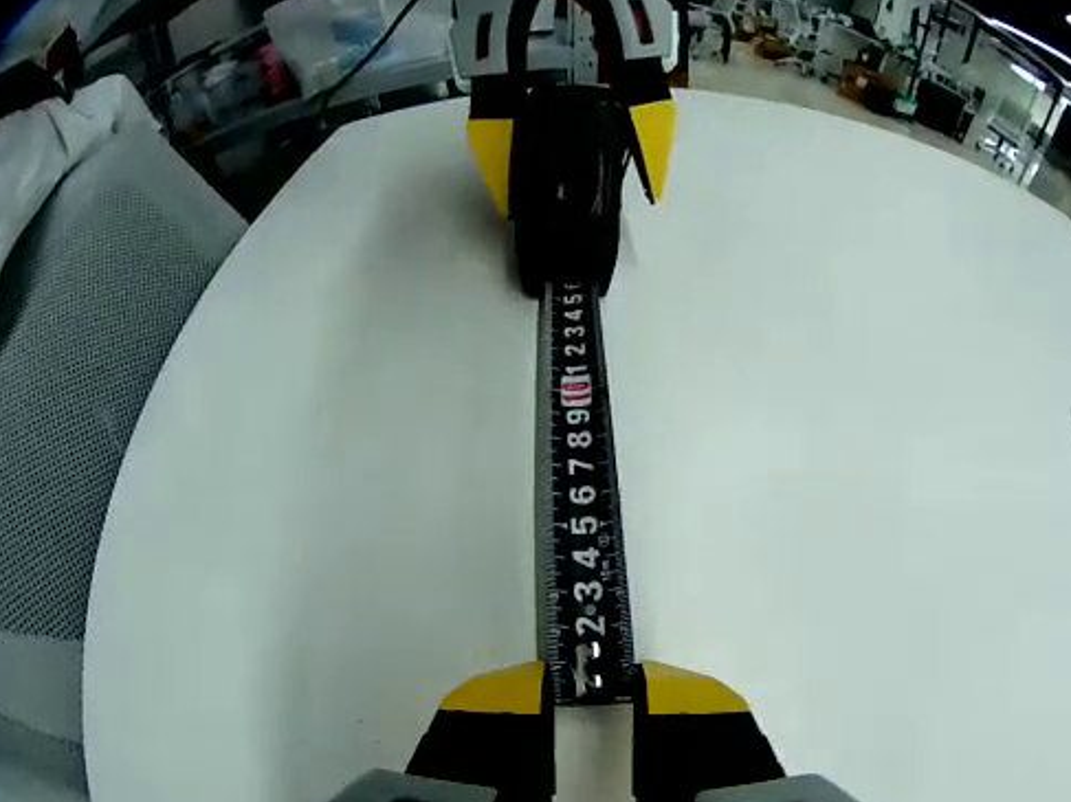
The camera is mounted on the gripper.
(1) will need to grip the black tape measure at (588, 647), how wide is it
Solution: approximately 22 millimeters
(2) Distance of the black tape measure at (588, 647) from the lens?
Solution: approximately 117 millimeters
